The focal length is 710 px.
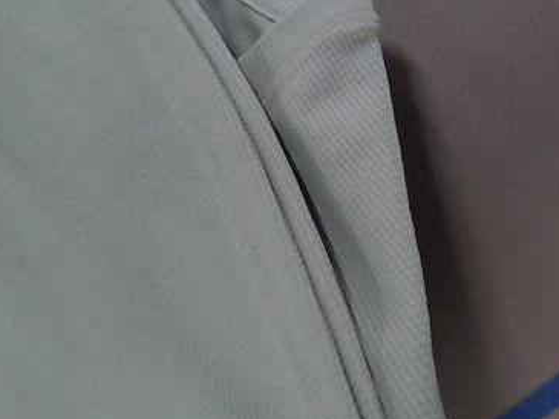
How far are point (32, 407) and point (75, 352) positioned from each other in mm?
34

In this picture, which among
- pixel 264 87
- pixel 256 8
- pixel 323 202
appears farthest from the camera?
pixel 256 8

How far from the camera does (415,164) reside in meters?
0.26

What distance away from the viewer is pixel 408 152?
261 mm

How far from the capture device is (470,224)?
0.835 feet

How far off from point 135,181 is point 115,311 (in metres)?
0.05

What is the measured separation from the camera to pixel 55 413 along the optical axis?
301 mm

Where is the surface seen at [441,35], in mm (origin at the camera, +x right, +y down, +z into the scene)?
(59, -64, 256)

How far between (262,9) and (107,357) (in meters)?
0.15

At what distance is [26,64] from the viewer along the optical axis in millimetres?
289

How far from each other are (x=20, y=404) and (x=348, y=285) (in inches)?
6.83

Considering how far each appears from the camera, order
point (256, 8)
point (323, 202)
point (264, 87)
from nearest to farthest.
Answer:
1. point (323, 202)
2. point (264, 87)
3. point (256, 8)

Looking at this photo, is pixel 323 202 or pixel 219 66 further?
pixel 219 66

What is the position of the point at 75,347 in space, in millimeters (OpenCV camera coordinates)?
(-81, 56, 295)

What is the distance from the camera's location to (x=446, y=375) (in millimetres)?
259

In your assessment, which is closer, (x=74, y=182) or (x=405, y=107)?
(x=405, y=107)

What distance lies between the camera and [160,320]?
10.63 inches

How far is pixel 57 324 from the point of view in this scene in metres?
0.30

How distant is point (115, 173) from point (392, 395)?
0.468ft

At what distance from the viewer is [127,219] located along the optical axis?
0.27m

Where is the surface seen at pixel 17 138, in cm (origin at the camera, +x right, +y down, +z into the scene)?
(-10.4, -2.8, 29.7)

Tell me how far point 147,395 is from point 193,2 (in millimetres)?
147
